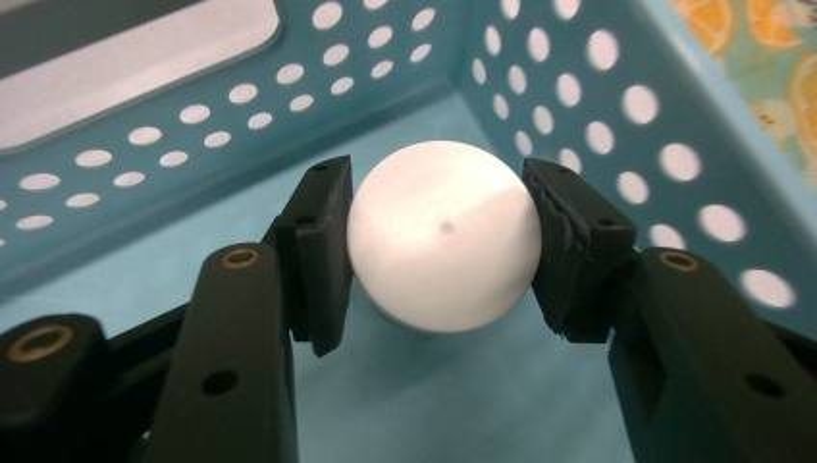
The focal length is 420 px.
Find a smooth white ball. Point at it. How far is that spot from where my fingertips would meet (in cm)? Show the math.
Where the fingertips would meet: at (426, 213), depth ~ 10.8 cm
Smooth white ball: at (442, 249), depth ~ 8.3 cm
Forward = object depth - fingertip depth = 8.3 - 10.8 = -2.5 cm
Right of the fingertips ~ 0.2 cm
Down from the fingertips ~ 0.8 cm
Straight-line distance = sqrt(forward**2 + right**2 + down**2) = sqrt((-2.5)**2 + 0.2**2 + 0.8**2) = 2.6 cm
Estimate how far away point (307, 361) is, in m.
0.138
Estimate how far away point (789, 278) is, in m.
0.078
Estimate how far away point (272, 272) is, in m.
0.073
